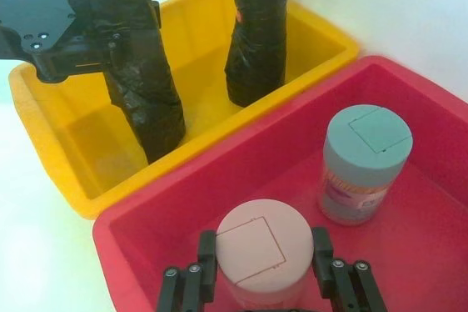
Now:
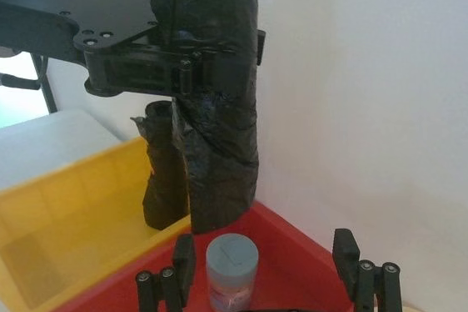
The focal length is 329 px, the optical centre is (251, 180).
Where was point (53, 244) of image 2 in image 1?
[121, 124]
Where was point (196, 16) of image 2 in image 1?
moved
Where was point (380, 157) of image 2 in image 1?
out of view
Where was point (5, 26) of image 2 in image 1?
out of view
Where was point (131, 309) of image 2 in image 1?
[217, 205]
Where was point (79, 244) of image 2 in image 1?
hidden
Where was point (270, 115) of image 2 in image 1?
out of view
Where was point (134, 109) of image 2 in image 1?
out of view
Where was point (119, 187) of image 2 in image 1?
[193, 54]
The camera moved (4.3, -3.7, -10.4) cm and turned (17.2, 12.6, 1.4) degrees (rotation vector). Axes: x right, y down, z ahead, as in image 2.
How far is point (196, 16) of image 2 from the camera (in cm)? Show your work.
Match in image 1: it moved, so can't triangulate
Depth ≈ 14.7 cm
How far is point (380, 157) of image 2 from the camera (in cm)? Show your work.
Match in image 1: out of view, so can't triangulate
Depth ≈ 25.4 cm
